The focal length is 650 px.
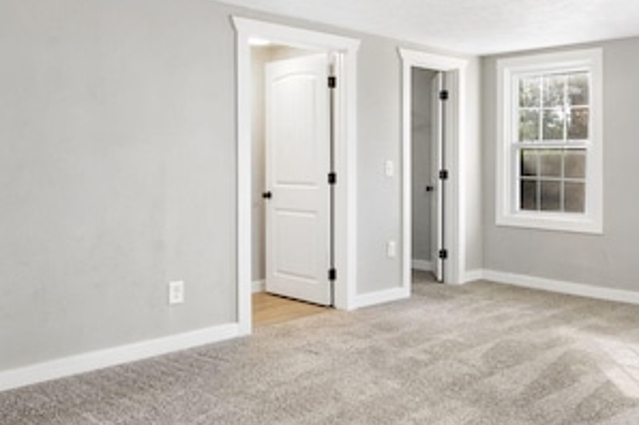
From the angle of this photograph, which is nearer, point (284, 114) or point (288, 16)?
point (288, 16)

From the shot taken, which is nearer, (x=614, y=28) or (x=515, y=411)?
(x=515, y=411)

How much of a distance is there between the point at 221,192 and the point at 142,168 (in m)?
0.57

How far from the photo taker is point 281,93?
228 inches

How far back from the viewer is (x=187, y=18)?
14.4 ft

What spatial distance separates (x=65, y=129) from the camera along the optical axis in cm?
399

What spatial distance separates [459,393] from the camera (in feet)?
11.1

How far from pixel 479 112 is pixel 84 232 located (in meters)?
3.84

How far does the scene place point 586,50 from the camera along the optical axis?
540 centimetres

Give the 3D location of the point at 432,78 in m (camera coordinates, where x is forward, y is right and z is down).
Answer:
(6.85, 1.22, -1.45)

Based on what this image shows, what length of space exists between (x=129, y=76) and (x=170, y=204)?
829 mm

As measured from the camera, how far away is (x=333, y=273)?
5487 mm

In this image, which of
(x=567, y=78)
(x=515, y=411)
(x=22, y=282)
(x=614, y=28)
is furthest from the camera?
(x=567, y=78)

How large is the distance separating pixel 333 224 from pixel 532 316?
1758 millimetres

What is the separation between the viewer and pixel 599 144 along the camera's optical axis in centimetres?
536

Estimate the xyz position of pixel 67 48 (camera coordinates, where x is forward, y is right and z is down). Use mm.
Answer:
(3969, -1381, -939)

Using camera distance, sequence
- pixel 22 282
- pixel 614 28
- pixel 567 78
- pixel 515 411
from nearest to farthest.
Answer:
1. pixel 515 411
2. pixel 22 282
3. pixel 614 28
4. pixel 567 78

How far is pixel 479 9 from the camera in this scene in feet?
14.4

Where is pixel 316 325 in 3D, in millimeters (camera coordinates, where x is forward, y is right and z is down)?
(4958, 8, 815)

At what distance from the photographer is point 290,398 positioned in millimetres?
3481

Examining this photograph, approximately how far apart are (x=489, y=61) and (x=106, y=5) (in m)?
3.63

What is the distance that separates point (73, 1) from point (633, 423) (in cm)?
372

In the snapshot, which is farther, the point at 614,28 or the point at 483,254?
the point at 483,254
